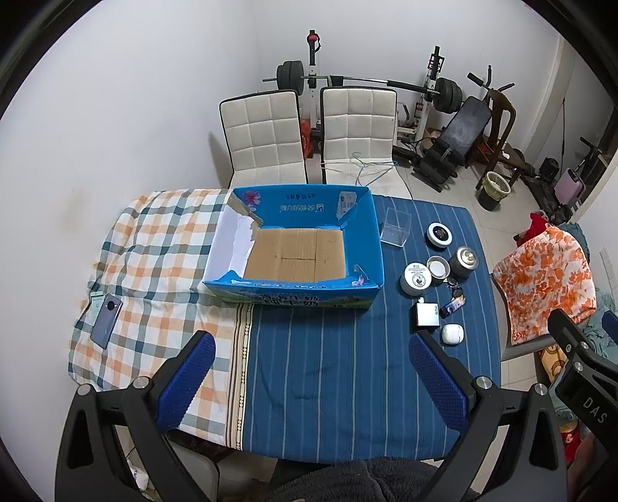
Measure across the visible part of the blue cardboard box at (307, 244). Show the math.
Physical size ≈ 33.4 cm
Opposite edges: (212, 241), (381, 247)
Size in the image = √((381 - 212)² + (247 - 241)²) = 169 px
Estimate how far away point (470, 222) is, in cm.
58.2
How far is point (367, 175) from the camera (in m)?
1.10
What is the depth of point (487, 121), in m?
1.22
